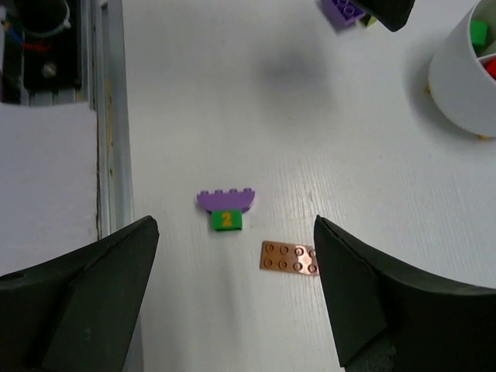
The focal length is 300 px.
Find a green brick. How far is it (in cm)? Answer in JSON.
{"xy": [225, 220], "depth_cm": 32.9}
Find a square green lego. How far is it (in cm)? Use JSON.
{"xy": [479, 29], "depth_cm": 34.6}
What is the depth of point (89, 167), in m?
0.367
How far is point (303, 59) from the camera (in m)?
0.404
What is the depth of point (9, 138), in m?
0.377
